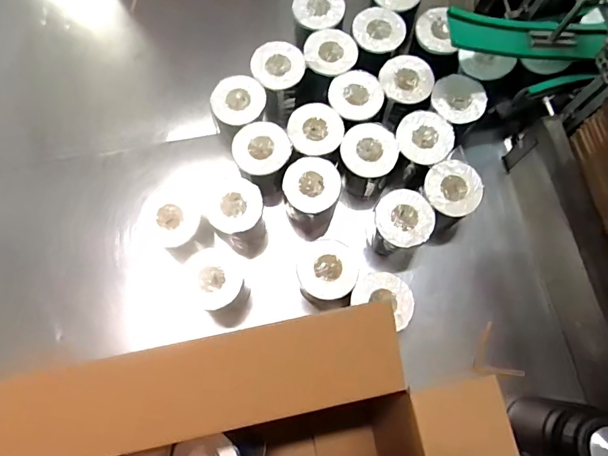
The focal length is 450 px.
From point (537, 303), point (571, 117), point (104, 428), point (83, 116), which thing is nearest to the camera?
point (104, 428)

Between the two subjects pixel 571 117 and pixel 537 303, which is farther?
pixel 537 303

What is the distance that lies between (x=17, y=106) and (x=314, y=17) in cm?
58.1

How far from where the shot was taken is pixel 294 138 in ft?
2.411

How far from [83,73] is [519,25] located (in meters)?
0.787

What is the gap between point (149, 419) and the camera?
410 millimetres

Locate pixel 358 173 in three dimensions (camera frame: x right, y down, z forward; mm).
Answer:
(89, -89, 730)

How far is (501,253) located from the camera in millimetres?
839

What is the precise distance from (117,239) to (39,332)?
0.947 feet

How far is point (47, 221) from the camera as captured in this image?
86.8cm

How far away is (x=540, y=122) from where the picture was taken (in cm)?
70.2

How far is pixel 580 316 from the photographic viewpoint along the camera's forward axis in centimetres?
69.6

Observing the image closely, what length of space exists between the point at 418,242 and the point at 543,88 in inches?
12.78

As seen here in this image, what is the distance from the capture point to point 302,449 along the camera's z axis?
68.2 centimetres

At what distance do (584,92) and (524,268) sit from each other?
30.5cm

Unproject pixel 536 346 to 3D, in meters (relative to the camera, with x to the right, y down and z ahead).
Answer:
(0.515, 0.262, 0.993)

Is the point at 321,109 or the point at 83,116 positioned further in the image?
the point at 83,116

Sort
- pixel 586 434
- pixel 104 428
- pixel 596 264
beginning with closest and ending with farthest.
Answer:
pixel 104 428
pixel 586 434
pixel 596 264

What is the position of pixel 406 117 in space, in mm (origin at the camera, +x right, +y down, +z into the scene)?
(170, -183, 746)

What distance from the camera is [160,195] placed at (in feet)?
2.359

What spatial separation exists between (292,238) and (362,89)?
0.945ft

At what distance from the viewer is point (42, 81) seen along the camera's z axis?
2.807 feet

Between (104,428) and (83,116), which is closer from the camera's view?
(104,428)
